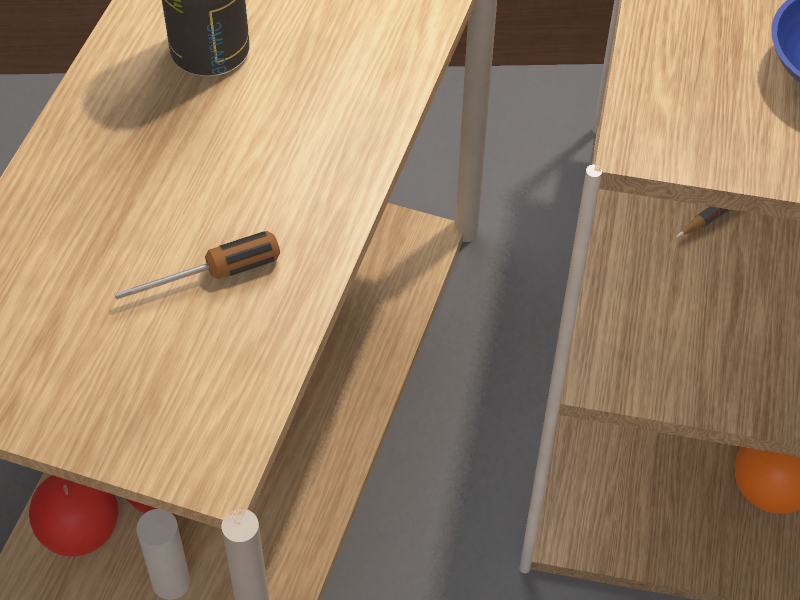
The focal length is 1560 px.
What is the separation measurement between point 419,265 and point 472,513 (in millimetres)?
227

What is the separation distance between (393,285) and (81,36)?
151.7 centimetres

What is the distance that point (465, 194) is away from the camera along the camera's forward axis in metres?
1.279

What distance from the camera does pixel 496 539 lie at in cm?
117.2

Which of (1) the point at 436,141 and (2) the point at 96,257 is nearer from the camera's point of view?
(2) the point at 96,257

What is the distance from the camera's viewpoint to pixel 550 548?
115.3cm

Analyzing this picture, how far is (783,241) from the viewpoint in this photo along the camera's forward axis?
1037 millimetres

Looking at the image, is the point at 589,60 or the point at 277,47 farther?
the point at 589,60

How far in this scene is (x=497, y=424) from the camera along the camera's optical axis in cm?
122.9

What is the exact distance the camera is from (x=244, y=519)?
84.5 cm

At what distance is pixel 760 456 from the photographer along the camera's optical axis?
3.731ft

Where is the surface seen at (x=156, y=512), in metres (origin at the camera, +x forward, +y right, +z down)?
(1.070, -0.167, 0.146)

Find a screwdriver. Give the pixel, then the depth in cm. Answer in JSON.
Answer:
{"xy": [224, 260], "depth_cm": 92.2}

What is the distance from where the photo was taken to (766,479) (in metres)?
1.132

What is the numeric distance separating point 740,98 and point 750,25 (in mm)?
54

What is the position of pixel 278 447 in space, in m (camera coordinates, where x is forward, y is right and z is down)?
(0.880, -0.068, 0.083)

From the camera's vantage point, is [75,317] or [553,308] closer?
[75,317]

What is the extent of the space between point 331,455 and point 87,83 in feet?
1.143
